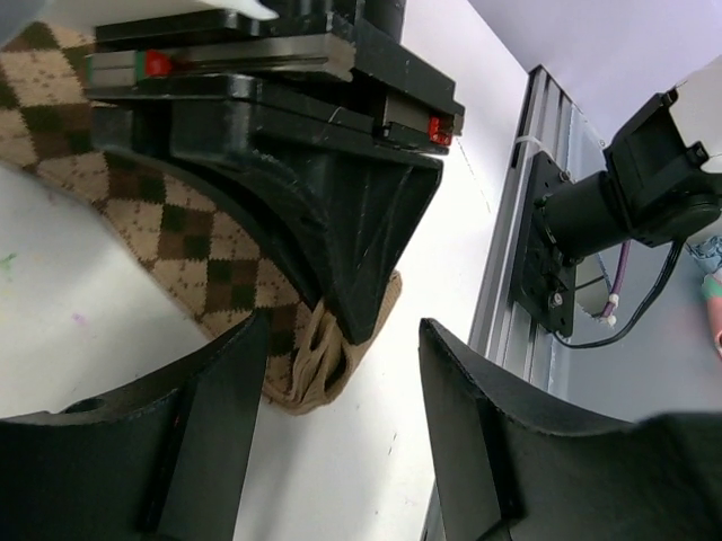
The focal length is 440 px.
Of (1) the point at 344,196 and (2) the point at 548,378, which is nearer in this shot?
(1) the point at 344,196

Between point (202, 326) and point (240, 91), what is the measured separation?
0.399 ft

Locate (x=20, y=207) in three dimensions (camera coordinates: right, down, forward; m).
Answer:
(-0.126, -0.024, 0.163)

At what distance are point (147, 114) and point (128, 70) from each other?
11mm

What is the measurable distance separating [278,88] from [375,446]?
7.20 inches

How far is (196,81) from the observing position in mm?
88

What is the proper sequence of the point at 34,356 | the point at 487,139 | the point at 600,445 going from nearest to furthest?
the point at 600,445, the point at 34,356, the point at 487,139

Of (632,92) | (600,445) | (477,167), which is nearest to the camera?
(600,445)

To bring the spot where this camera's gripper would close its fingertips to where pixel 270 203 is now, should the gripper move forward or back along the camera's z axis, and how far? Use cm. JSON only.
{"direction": "back", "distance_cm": 2.8}

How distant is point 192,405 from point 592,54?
63.6cm

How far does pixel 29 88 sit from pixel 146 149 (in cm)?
11.1

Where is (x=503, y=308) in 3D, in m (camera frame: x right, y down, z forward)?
(0.107, 0.026, 0.328)

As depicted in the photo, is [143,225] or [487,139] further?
[487,139]

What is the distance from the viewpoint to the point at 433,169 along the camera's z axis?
0.158 metres

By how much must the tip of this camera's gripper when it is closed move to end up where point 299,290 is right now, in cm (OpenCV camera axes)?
(-1.7, -1.1, 2.0)

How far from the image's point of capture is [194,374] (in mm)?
93

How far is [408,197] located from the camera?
16.1 cm

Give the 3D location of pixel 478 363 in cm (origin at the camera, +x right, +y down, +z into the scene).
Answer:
(2.7, 2.1, 10.1)

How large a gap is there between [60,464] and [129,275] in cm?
14.2

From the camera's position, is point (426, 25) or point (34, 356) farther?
point (426, 25)

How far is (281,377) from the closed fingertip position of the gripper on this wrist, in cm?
6.2

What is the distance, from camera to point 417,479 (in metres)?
0.230

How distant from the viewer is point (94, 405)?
0.075m

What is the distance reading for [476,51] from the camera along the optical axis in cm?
47.6

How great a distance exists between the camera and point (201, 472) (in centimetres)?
8.9

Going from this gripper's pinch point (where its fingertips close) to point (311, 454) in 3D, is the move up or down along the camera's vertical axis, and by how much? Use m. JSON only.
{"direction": "down", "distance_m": 0.064}

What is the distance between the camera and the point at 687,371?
510 mm
